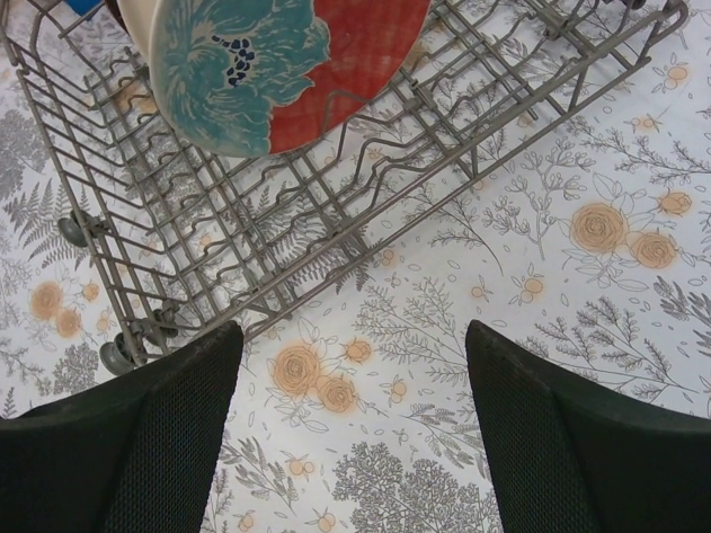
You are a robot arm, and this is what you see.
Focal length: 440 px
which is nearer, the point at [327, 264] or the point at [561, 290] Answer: The point at [561, 290]
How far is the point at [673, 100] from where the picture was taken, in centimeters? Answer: 34 centimeters
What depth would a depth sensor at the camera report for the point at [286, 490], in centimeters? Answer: 35 centimeters
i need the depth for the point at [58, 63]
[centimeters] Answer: 53 centimeters
